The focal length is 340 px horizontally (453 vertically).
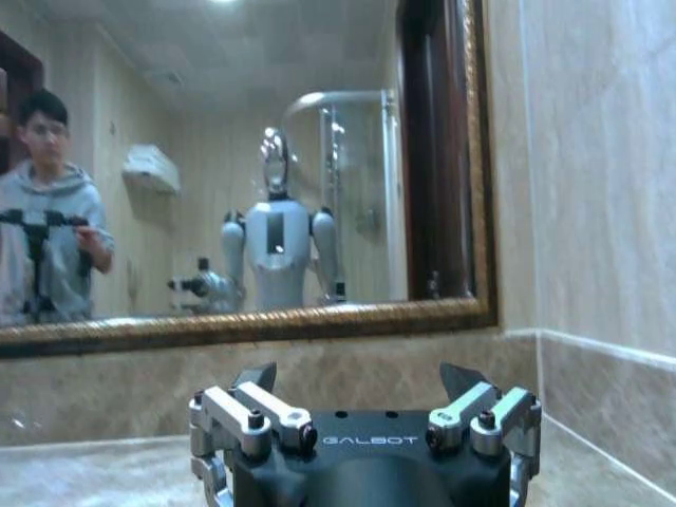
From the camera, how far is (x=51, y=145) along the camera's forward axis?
161.4cm

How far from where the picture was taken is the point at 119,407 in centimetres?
66.9

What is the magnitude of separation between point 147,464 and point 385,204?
2.121 metres

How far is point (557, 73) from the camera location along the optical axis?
61.0cm

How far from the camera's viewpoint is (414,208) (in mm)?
1802

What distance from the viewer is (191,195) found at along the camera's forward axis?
10.361 feet

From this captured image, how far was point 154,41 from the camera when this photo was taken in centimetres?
248.2

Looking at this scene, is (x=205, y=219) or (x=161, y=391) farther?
(x=205, y=219)

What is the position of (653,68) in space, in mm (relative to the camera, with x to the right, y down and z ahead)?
(393, -180, 427)

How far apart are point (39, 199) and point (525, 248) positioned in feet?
6.675

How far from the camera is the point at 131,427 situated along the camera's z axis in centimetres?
66.7

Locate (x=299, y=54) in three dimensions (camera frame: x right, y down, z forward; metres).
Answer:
(-0.312, -1.203, 2.673)

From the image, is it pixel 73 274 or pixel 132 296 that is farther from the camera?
pixel 132 296

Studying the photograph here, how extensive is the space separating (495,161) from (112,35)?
8.980 feet

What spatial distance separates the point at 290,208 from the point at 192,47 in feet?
5.659

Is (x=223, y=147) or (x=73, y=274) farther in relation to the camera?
(x=223, y=147)

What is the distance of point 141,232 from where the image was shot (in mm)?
2633
